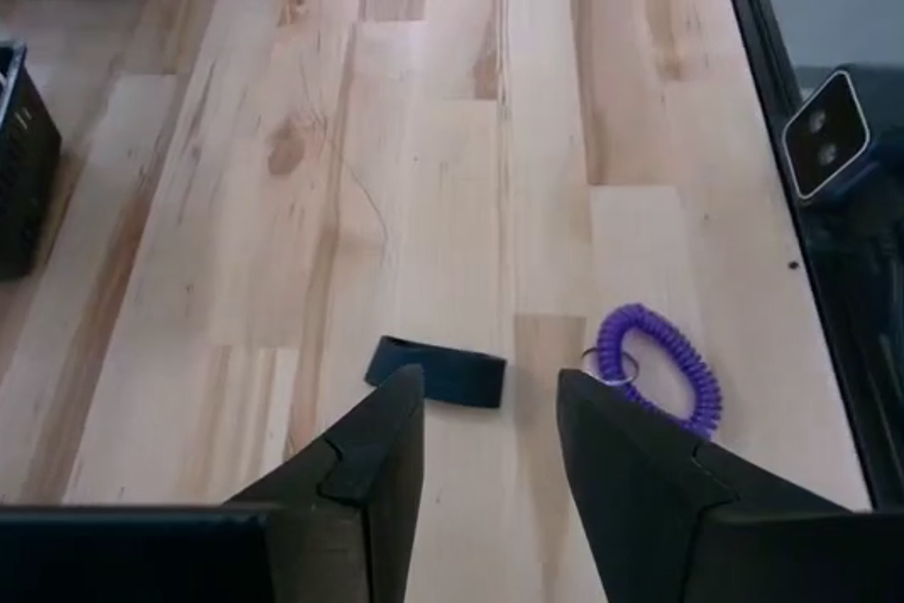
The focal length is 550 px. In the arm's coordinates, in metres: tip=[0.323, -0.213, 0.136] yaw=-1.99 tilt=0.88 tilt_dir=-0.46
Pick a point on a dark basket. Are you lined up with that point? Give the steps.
Dark basket: pixel (2, 121)
Where the gripper would land, going straight down: (448, 508)
Error right in the picture ≈ -0.196 m
Error up in the picture ≈ 0.148 m
Picture right, in the arm's axes = (cos(yaw), sin(yaw)) = (cos(-1.99), sin(-1.99)) = (-0.407, -0.913)
Picture up, in the arm's axes = (-sin(yaw), cos(yaw)) = (0.913, -0.407)
Move = error right * picture right + error up * picture up = -0.196 * (-0.407, -0.913) + 0.148 * (0.913, -0.407) = (0.215, 0.119) m
Target = tip + move = (0.323, -0.213) + (0.215, 0.119) = (0.538, -0.094) m
Distance to move = sqrt(0.215^2 + 0.119^2) = 0.246 m
Lined up (within 0.02 m)? 0.246 >= 0.02, so no
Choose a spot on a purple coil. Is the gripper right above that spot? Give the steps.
Purple coil: pixel (633, 317)
Where the gripper would land, going straight down: (448, 508)
Error right in the picture ≈ 0.079 m
Error up in the picture ≈ 0.074 m
Picture right, in the arm's axes = (cos(yaw), sin(yaw)) = (cos(-1.99), sin(-1.99)) = (-0.407, -0.913)
Picture up, in the arm's axes = (-sin(yaw), cos(yaw)) = (0.913, -0.407)
Move = error right * picture right + error up * picture up = 0.079 * (-0.407, -0.913) + 0.074 * (0.913, -0.407) = (0.035, -0.102) m
Target = tip + move = (0.323, -0.213) + (0.035, -0.102) = (0.358, -0.315) m
Distance to move = sqrt(0.035^2 + (-0.102)^2) = 0.108 m
Lined up (within 0.02 m)? 0.108 >= 0.02, so no
